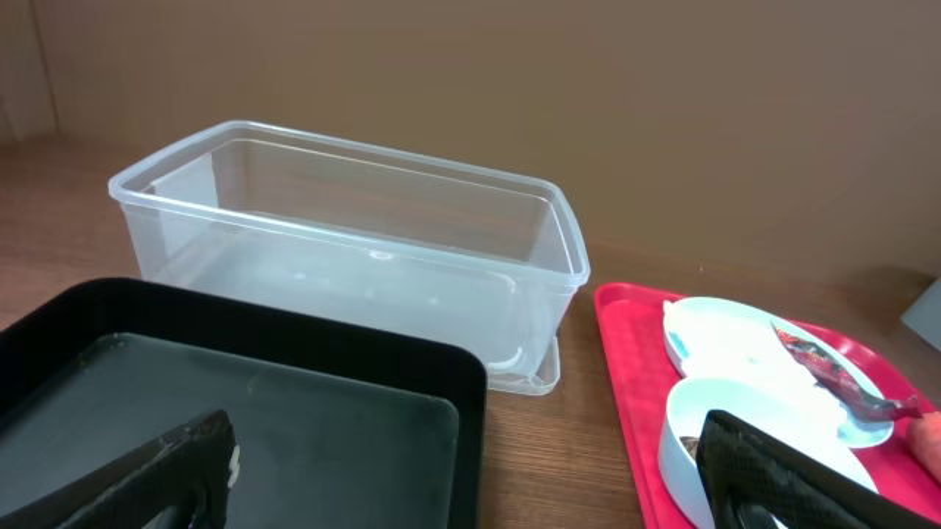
What's the approach distance from the fingertips to the red tray at (628, 303)? Use cm. Reply in plain English.
The approach depth from the fingertips to the red tray at (628, 303) is about 35.4cm.
find the forward offset of the red Apollo wrapper at (871, 409) from the fingertips along the gripper's pointing direction
Use cm. Reply in plain English.
In the gripper's forward direction, the gap from the tips to the red Apollo wrapper at (871, 409) measures 21.4cm.
The red Apollo wrapper at (871, 409), left or right of the fingertips, and how much? Use cm. Reply in plain English.
Seen from the wrist camera, the red Apollo wrapper at (871, 409) is offset from the fingertips by 31.4cm to the right.
